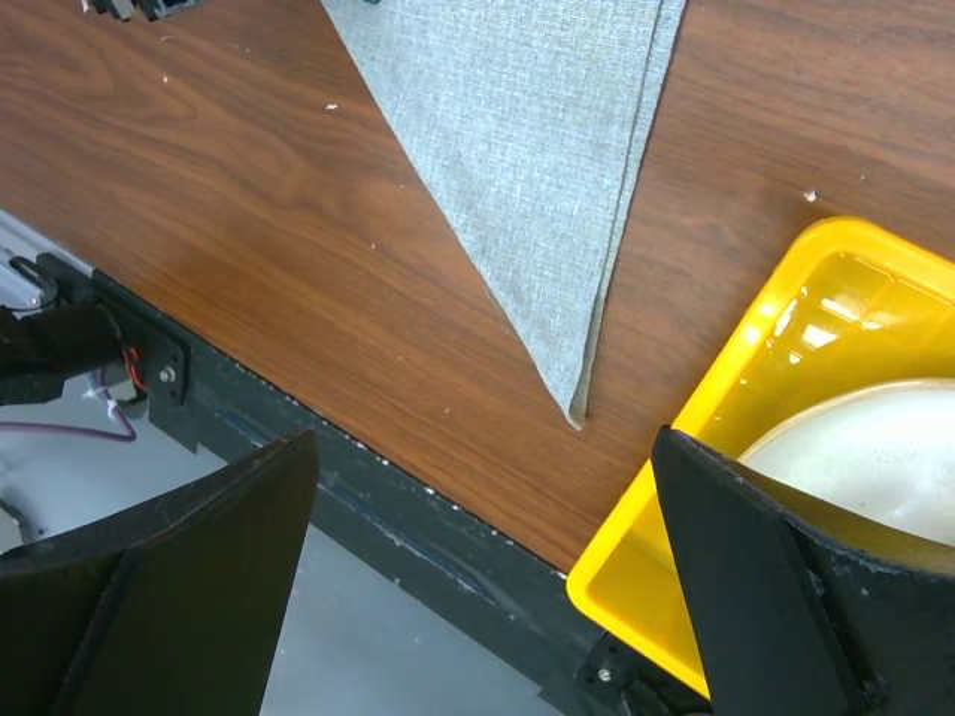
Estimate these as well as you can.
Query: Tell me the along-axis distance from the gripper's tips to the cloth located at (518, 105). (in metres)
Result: ~0.224 metres.
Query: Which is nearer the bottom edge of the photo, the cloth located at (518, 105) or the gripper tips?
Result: The gripper tips.
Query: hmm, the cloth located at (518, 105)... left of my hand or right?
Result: Right.
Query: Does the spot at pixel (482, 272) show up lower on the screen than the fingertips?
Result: No.
